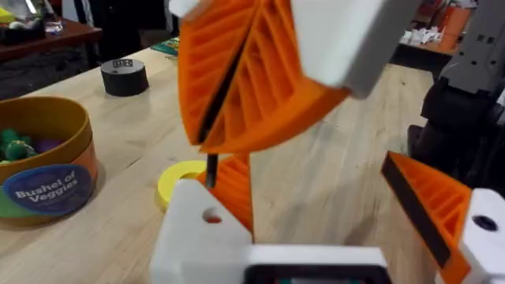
> Depth estimate for the screw, please. Roughly is fine.
around 12 cm
> For the black tape roll, is its width over 3 cm?
yes
> Which sits closer to the camera, the white holder or the black tape roll, in this frame?
the white holder
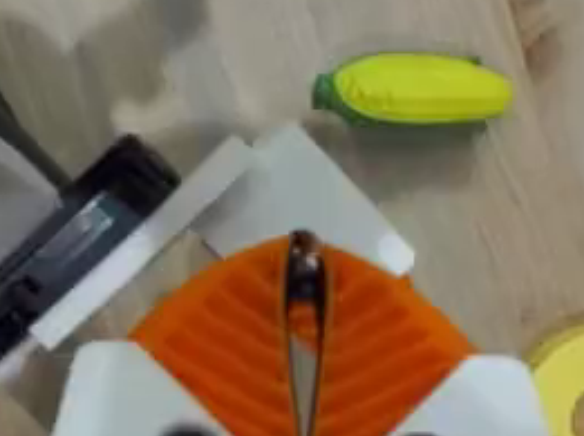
> Depth estimate for the vegetable, please. Roughly is fine.
around 36 cm
> For the vegetable, is its width over 5 cm?
no
